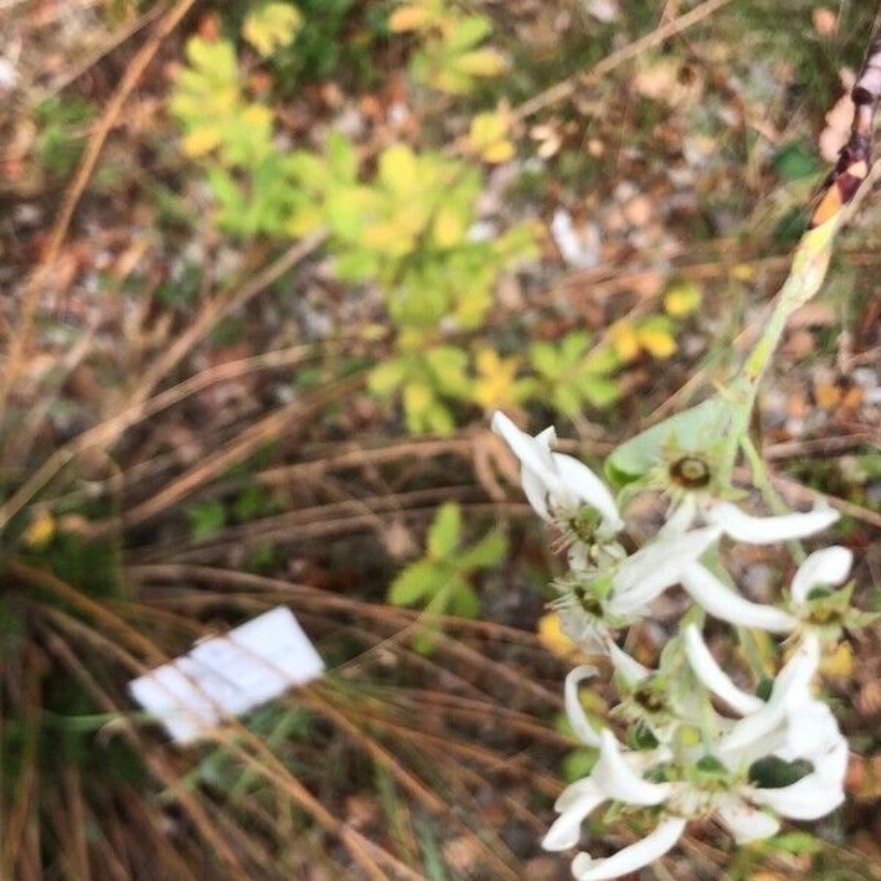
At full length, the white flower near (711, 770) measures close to 4.0 centimetres.
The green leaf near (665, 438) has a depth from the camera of 21.2 centimetres.
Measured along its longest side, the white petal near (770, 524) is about 1.6 centimetres.
